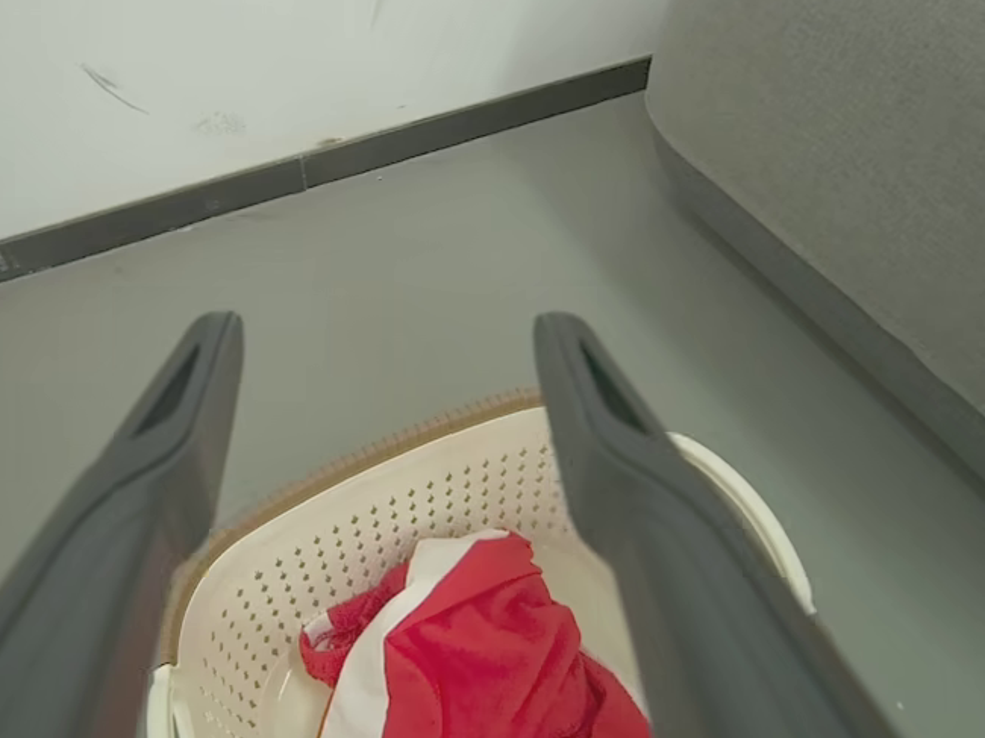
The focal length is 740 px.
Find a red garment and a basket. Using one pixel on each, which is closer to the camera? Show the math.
Red garment: pixel (481, 709), depth: about 41.7 cm
Basket: pixel (459, 479), depth: about 47.7 cm
Compare the depths: 41.7 < 47.7
Answer: red garment
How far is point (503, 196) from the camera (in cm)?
82.3
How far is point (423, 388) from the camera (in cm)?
65.6
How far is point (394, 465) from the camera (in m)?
0.436
